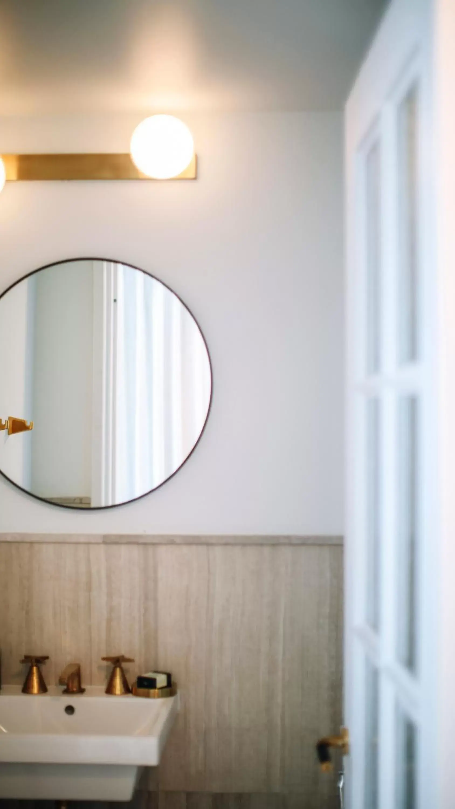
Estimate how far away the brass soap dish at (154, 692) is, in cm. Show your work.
Endpoints: (131, 691), (177, 690)
Real size ~ 13.2 cm
Apparent size = sqrt((177 - 131)**2 + (691 - 690)**2) = 46 px
Focal length ~ 720 px
Distance = focal length * real size / apparent size = 720 * 13.2 / 46 = 206.6 cm
